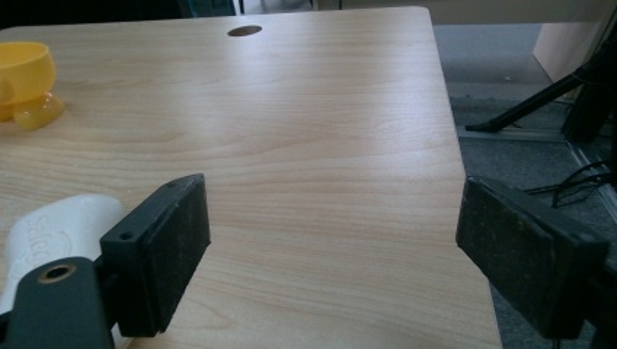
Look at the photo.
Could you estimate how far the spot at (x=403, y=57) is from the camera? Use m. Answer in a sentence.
The depth is 0.309 m.
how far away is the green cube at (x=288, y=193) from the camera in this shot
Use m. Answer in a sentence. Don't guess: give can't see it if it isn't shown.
can't see it
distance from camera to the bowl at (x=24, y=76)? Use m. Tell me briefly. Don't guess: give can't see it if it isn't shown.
Close to 0.253 m.
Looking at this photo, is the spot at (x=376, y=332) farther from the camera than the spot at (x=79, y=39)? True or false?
false
